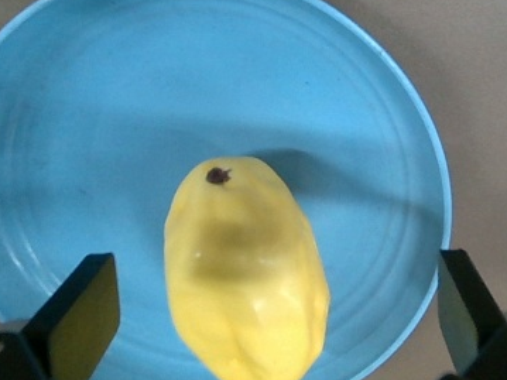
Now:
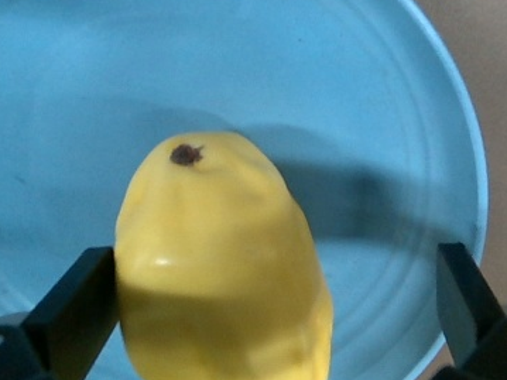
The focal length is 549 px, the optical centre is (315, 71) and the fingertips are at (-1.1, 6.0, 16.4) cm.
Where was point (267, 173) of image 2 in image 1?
[279, 189]
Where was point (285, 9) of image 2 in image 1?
[295, 59]
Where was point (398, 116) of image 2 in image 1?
[384, 141]
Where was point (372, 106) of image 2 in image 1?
[362, 132]
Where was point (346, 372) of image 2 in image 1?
[344, 344]
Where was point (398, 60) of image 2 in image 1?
[384, 100]
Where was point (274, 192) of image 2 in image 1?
[284, 204]
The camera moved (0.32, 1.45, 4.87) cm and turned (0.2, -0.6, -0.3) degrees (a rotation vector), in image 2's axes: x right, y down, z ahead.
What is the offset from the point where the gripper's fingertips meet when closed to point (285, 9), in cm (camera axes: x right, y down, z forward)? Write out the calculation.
Match in image 1: (295, 59)
Lens distortion: small
Without the rotation = (295, 59) rotated by (-0.2, 0.6, 0.3) degrees = (301, 61)
Parallax in y = 61 - 9 = 52 px
Pixels from centre = 61 - 71 = -10 px
Depth = (focal length * move down - pixels from centre * move ahead) / parallax = (549 * 1.45 - (-10) * 4.87) / 52 = (796.05 - (-48.7)) / 52 = 844.75 / 52 = 16.2 cm
Right of the camera = (x - centre x) * depth / focal length = (285 - 315) * 16.2 / 549 = -0.9 cm
Down from the camera = (y - centre y) * depth / focal length = (9 - 71) * 16.2 / 549 = -1.8 cm
Offset = (right, down, depth) - fingertips = (-0.9, -1.8, 16.2) - (-1.1, 6.0, 16.4) = (0.2, -7.8, -0.2) cm
Between the fingers? no
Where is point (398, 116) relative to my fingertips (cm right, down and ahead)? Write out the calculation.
Match in image 1: (384, 141)
Lens distortion: small
Without the rotation = (384, 141) rotated by (-0.2, 0.6, 0.3) degrees = (390, 143)
Parallax in y = 143 - 116 = 27 px
Pixels from centre = 143 - 71 = 72 px
Depth = (focal length * move down - pixels from centre * move ahead) / parallax = (549 * 1.45 - 72 * 4.87) / 27 = (796.05 - 350.64) / 27 = 445.41 / 27 = 16.5 cm
Right of the camera = (x - centre x) * depth / focal length = (398 - 315) * 16.5 / 549 = 2.5 cm
Down from the camera = (y - centre y) * depth / focal length = (116 - 71) * 16.5 / 549 = 1.4 cm
Offset = (right, down, depth) - fingertips = (2.5, 1.4, 16.5) - (-1.1, 6.0, 16.4) = (3.6, -4.6, 0.1) cm
Between the fingers? no
